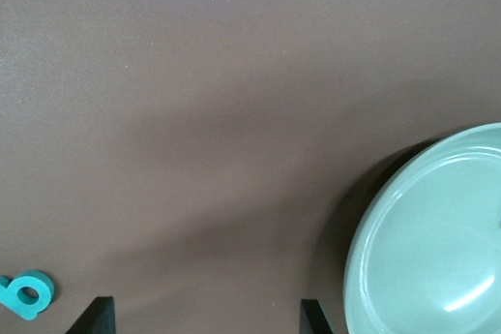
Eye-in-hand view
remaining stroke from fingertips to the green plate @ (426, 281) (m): 0.09
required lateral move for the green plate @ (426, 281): right
